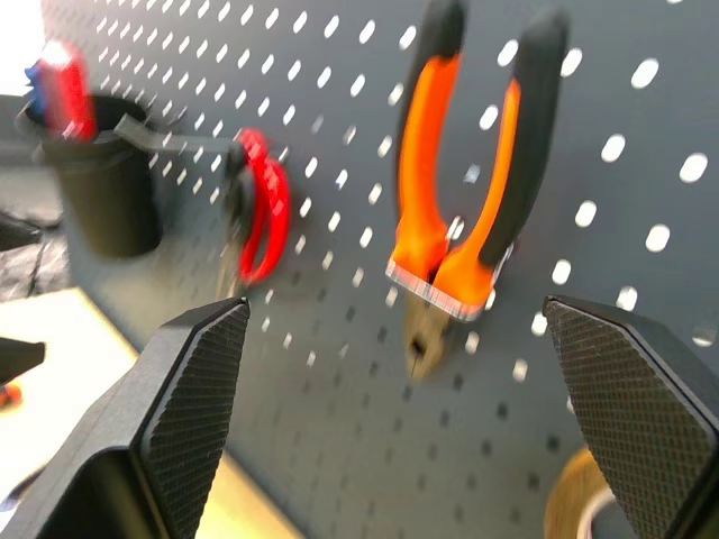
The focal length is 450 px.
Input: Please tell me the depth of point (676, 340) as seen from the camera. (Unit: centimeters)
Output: ~7.3 cm
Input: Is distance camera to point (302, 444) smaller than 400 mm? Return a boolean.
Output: true
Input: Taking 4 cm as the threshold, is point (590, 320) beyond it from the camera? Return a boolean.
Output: true
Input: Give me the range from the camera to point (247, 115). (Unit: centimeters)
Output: ~26.9 cm
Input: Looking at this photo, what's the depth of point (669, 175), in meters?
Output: ~0.143 m
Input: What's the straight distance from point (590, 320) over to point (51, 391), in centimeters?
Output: ~50.4 cm
